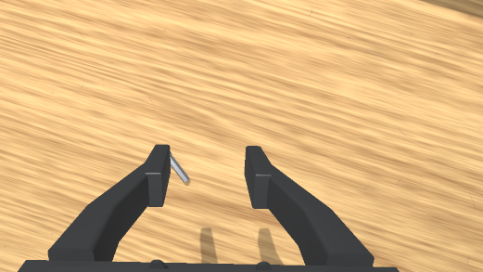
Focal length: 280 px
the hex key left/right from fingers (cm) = 2.8 left
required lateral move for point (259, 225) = right
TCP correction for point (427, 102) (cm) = 22.3 right / 0.3 up
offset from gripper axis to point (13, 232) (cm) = 21.5 left / 14.4 down
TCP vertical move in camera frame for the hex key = down
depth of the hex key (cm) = 28.9
